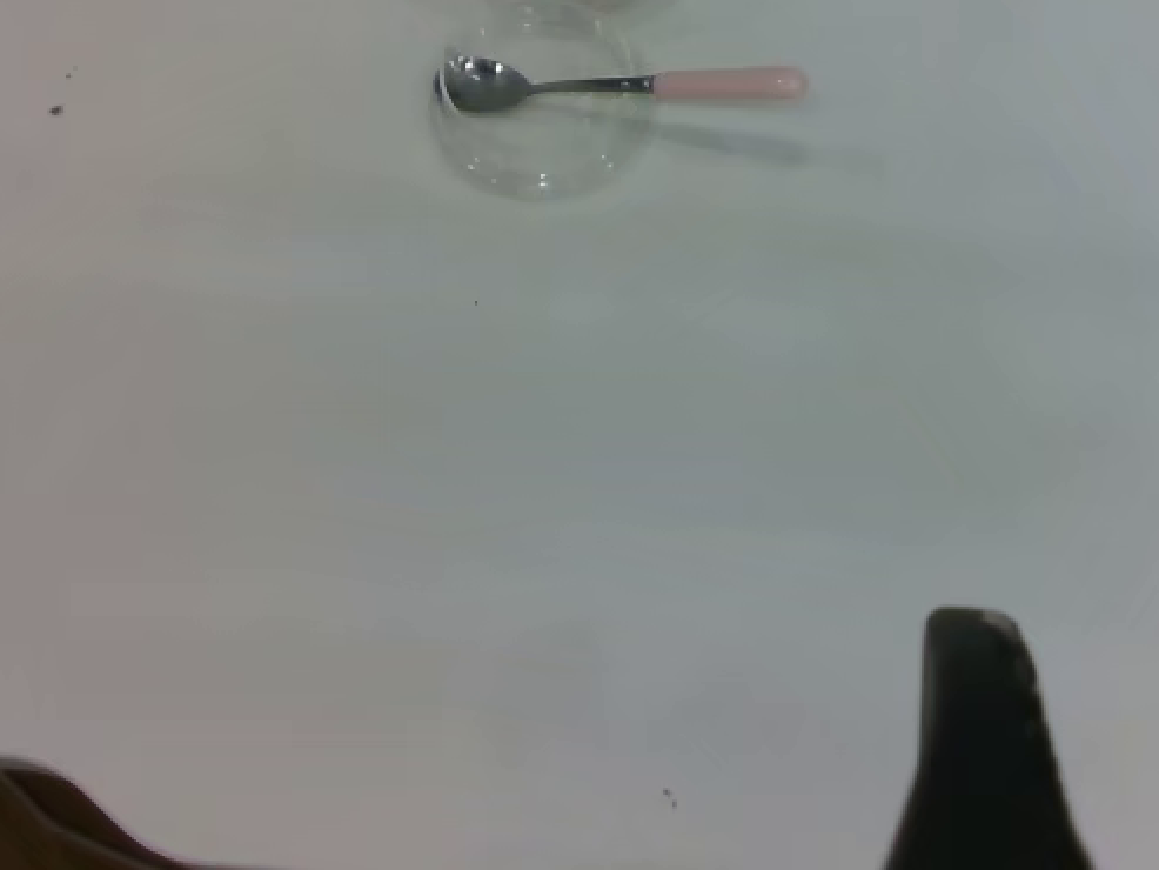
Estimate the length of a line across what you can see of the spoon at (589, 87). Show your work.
True span ~ 14.3 cm
Endpoints: (440, 82), (802, 95)
Span in pixels = sqrt((802 - 440)**2 + (95 - 82)**2) = 362 px
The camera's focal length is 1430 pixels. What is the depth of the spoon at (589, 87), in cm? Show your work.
Depth = focal length * true span / span in pixels = 1430 * 14.3 / 362 = 56.5 cm
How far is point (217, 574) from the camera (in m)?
0.47
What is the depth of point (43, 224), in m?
0.53
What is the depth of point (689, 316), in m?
0.52
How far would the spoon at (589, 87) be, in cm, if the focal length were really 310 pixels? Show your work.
Depth = focal length * true span / span in pixels = 310 * 14.3 / 362 = 12.2 cm
